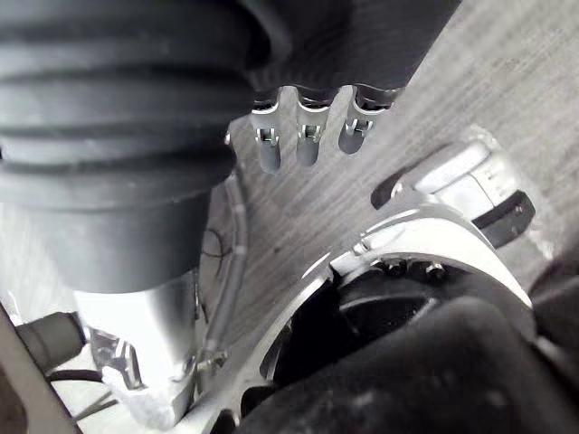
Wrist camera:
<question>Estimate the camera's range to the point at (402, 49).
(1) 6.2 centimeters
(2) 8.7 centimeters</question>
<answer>(2)</answer>
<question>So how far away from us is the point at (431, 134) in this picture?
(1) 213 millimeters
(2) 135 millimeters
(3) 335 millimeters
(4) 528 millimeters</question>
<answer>(4)</answer>
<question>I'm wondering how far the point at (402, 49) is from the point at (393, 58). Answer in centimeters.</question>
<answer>0.4 centimeters</answer>
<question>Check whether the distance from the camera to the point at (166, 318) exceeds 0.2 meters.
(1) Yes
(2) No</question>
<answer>(2)</answer>
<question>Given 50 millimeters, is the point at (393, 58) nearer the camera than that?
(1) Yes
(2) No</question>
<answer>(2)</answer>
